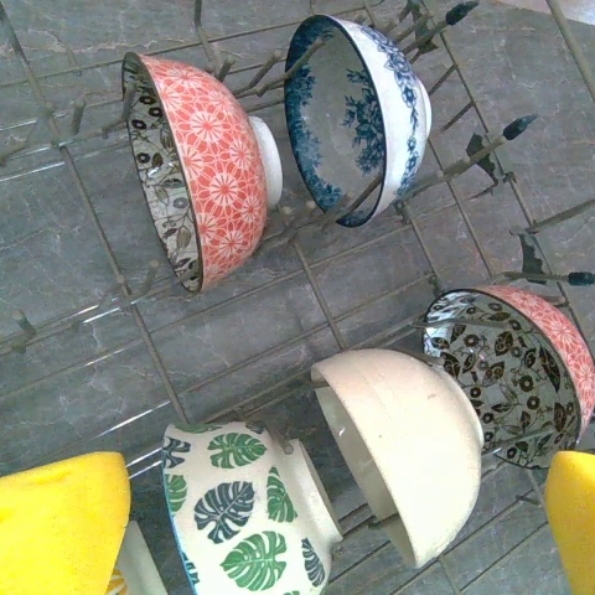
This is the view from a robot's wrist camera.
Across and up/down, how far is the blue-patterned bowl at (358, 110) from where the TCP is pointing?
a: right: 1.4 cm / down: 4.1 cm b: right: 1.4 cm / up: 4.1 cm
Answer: b: right: 1.4 cm / up: 4.1 cm
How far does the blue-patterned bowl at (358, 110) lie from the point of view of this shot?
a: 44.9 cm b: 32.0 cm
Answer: b: 32.0 cm
